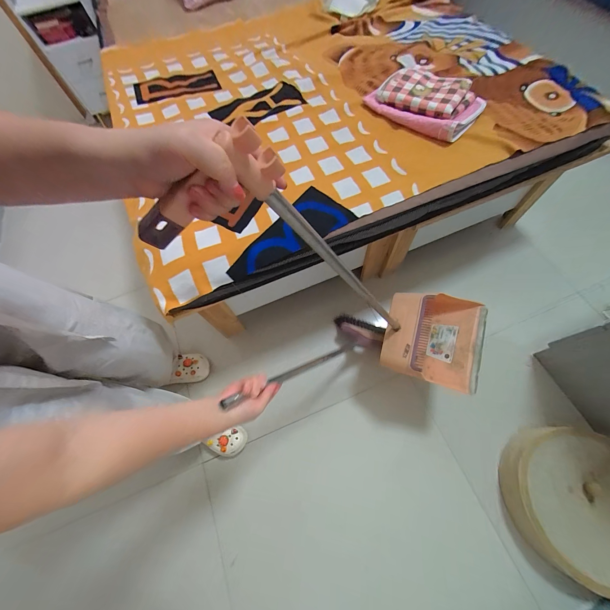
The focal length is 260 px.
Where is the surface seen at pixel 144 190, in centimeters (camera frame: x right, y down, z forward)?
(-13.9, -9.9, 22.4)

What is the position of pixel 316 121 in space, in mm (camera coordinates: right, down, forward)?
(39, -609, 861)

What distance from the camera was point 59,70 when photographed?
136.4 cm

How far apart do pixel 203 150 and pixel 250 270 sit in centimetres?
45.7

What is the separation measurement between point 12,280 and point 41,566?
0.992 m

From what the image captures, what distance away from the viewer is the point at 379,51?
1049 millimetres

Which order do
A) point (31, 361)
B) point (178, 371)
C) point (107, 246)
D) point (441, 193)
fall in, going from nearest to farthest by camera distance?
point (31, 361) < point (441, 193) < point (178, 371) < point (107, 246)

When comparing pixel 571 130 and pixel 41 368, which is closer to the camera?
pixel 41 368

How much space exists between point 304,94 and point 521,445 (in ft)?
4.384

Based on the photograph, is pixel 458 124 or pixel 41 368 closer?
pixel 41 368

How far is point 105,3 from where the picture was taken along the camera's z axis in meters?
1.209

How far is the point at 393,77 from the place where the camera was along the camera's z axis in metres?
0.850

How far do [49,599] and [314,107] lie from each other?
173.2 centimetres

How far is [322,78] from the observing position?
90.5 cm

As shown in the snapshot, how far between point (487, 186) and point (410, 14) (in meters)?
0.979

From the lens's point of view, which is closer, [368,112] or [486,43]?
[368,112]

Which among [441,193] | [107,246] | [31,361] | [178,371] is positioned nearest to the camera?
[31,361]

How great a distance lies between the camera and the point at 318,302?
1.132 metres

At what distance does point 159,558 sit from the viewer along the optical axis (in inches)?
33.84

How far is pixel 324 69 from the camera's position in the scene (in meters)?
0.962

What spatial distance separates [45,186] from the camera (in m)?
0.223

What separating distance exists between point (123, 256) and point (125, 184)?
123.1 cm

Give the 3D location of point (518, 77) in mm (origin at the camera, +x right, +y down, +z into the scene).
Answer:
(729, -777, 886)
